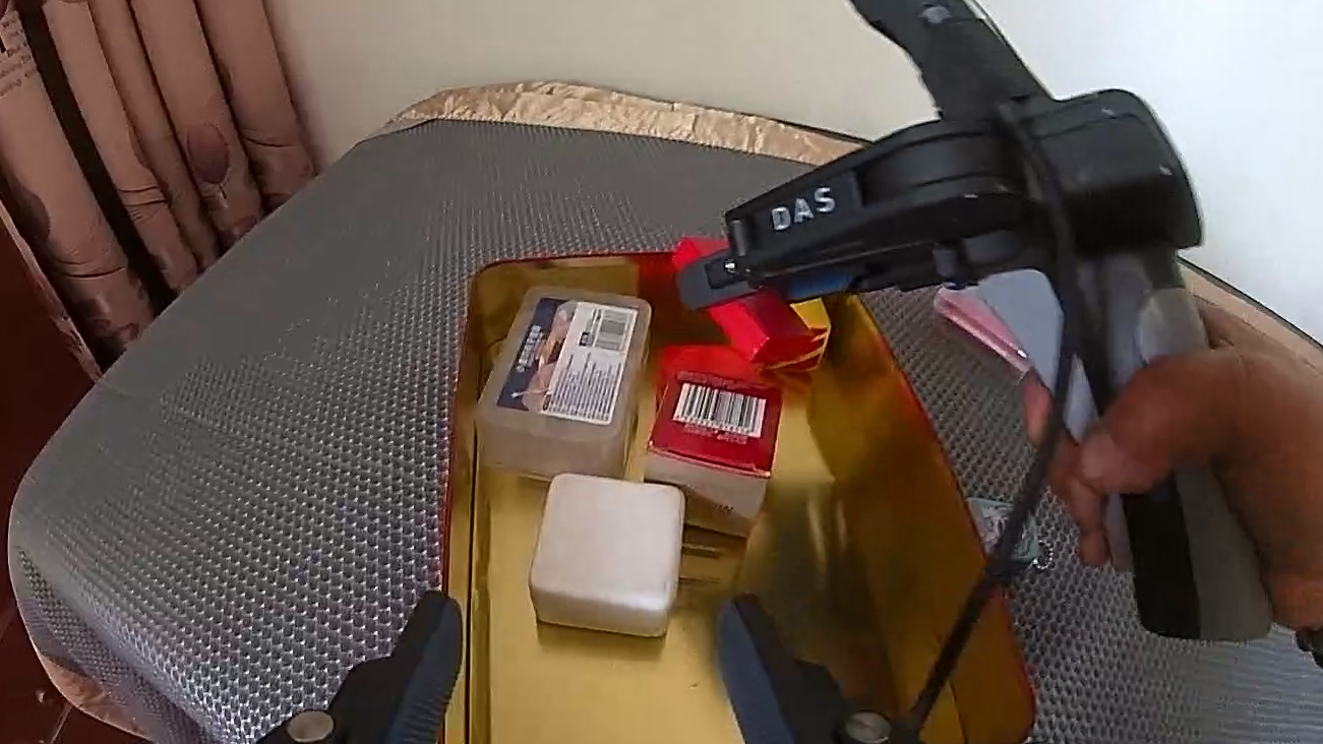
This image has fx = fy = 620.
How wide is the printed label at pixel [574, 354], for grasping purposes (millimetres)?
47 millimeters
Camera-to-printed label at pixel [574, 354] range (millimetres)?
272 millimeters
